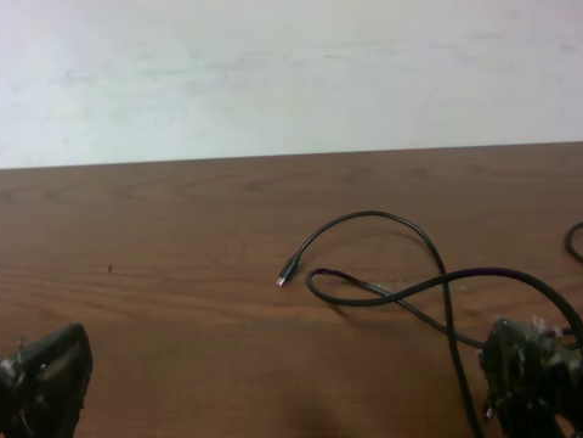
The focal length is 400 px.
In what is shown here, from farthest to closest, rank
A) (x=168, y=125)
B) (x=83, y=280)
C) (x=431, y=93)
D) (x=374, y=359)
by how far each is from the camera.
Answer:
1. (x=168, y=125)
2. (x=431, y=93)
3. (x=83, y=280)
4. (x=374, y=359)

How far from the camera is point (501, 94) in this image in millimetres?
553

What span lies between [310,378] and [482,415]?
0.367 ft

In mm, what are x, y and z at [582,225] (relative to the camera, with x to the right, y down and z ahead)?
(295, 7, 405)

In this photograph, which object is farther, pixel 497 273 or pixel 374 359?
pixel 497 273

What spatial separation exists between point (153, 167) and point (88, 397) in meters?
0.41

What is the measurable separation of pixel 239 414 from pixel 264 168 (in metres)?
0.39

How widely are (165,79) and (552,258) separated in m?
0.53

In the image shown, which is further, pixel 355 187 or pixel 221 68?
pixel 221 68

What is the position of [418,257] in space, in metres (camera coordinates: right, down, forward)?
(0.123, 0.037, 0.386)

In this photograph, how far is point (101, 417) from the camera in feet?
0.87

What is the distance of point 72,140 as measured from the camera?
63.8cm

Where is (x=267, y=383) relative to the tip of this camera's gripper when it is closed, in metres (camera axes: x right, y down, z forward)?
(-0.014, 0.083, 0.185)

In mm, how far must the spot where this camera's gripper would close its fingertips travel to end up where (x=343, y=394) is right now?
197

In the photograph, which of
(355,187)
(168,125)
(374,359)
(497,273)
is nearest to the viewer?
(374,359)

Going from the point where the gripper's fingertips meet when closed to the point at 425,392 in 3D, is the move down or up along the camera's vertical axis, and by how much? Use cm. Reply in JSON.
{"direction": "down", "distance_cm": 8.2}

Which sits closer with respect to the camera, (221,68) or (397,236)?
(397,236)

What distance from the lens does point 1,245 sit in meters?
0.47

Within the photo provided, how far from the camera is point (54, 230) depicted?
484 millimetres

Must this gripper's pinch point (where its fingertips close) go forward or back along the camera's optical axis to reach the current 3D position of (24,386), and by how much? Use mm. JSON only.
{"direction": "back", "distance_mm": 21}

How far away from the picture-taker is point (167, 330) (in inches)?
13.01

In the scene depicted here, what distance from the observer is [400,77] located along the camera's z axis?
552 millimetres

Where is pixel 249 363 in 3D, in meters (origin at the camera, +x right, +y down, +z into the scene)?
(-0.032, 0.109, 0.297)

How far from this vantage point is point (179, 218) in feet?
1.60

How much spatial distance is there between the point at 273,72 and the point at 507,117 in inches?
13.36

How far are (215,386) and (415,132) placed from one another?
462mm

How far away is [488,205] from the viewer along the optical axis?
1.489ft
